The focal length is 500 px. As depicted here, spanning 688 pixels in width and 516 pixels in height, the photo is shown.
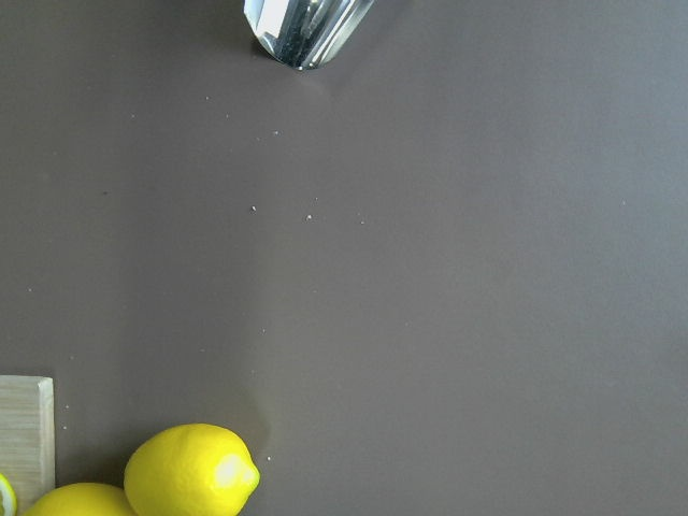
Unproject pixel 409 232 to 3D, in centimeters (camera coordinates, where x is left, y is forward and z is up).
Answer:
(-4.6, 35.7, 1.7)

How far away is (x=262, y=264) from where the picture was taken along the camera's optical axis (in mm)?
359

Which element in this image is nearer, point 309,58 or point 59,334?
point 309,58

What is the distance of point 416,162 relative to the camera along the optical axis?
354 mm

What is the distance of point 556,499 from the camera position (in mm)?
368

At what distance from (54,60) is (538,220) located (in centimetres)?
36.3

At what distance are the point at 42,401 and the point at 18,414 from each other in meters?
0.02

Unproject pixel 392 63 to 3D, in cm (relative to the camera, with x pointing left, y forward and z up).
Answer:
(-3.3, 35.0, 13.6)

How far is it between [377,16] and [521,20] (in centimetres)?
10.1

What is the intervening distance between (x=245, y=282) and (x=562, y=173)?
0.24 meters

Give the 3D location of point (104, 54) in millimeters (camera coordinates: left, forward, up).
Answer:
(170, 352, 143)

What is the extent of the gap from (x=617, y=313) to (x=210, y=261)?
0.30 meters

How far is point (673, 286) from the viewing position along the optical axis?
1.170ft

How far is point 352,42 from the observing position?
350mm

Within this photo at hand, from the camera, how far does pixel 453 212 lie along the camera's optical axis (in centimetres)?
35.6

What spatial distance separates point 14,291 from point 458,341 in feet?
1.07

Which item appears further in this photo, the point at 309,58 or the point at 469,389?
the point at 469,389

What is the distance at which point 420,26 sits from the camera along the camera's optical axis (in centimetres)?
34.8

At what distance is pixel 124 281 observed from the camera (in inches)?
14.21

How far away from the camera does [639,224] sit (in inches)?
13.94
